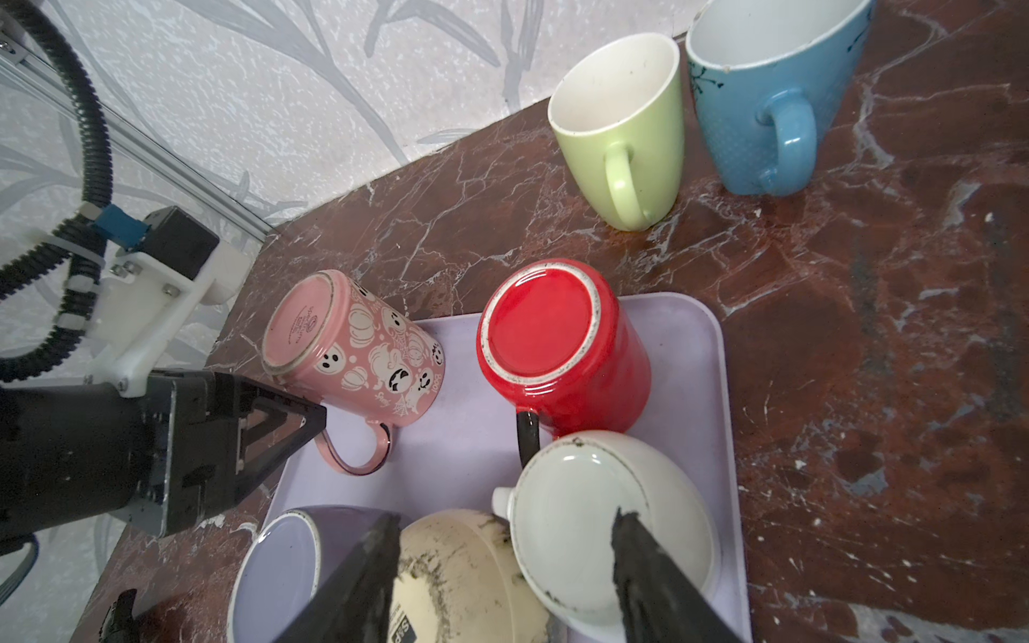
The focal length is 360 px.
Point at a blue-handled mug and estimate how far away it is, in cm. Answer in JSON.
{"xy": [766, 45], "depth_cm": 22.7}
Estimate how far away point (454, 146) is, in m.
0.504
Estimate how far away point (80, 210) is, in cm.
15.8
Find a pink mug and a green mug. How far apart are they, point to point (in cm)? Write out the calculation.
Pink mug: at (341, 346), depth ≈ 23.6 cm
Green mug: at (616, 101), depth ≈ 26.9 cm
Offset across the image ≈ 25.4 cm
Depth offset = 26.9 − 23.6 = 3.3 cm
Total distance = √(offset across the image² + depth offset²) = √(25.4² + 3.3²) = 25.6 cm
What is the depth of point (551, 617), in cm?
16.8
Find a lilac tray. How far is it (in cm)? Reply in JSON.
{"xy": [455, 451], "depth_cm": 28.6}
